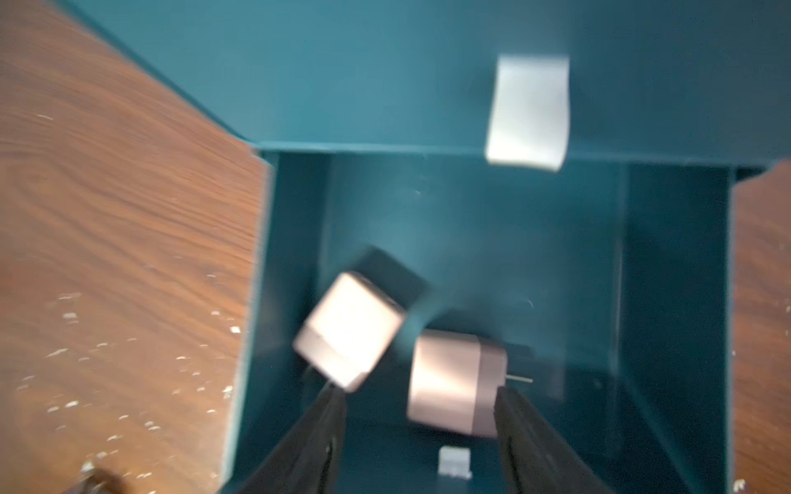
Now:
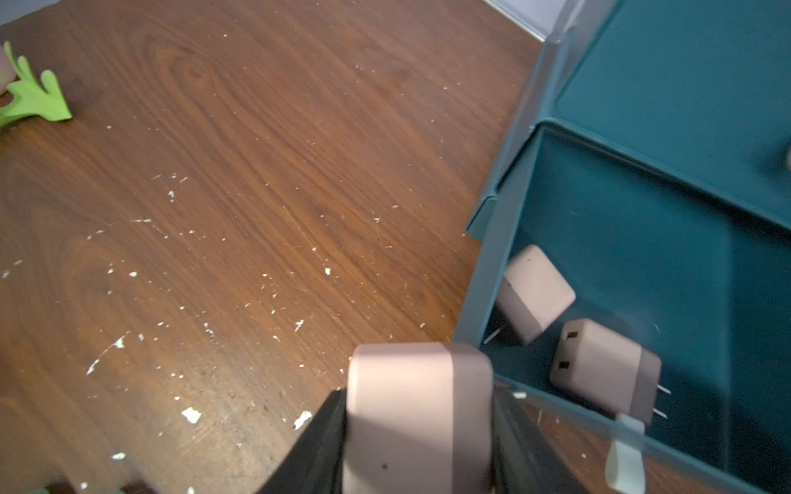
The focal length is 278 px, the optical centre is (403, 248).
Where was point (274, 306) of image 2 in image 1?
[201, 383]
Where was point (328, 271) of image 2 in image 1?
[236, 329]
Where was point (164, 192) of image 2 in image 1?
[62, 316]
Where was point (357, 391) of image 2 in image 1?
moved
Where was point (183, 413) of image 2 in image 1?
out of view
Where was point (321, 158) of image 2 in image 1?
[189, 212]
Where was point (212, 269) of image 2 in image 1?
[134, 371]
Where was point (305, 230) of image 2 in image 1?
[201, 297]
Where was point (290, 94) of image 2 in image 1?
[134, 153]
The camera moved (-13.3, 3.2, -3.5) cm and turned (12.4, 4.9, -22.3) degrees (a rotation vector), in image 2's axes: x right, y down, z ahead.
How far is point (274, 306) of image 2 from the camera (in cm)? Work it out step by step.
Match in image 1: (201, 383)
Lens distortion: small, but non-square pixels can throw off triangulation
Depth ~ 25.1 cm
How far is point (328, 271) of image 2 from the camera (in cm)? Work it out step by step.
Match in image 1: (236, 329)
Lens distortion: small
Corrected for the turn = (236, 329) rotated by (-12.4, -4.9, 22.3) degrees = (156, 319)
Shift in x = 156 - 328 = -172 px
Pixels from centre = 156 - 403 = -247 px
Depth = (focal length * move right - pixels from centre * move ahead) / shift = (278 * (-13.3) - (-247) * (-3.5)) / (-172) = (-3697.4 - 864.5) / (-172) = -4561.9 / (-172) = 26.5 cm
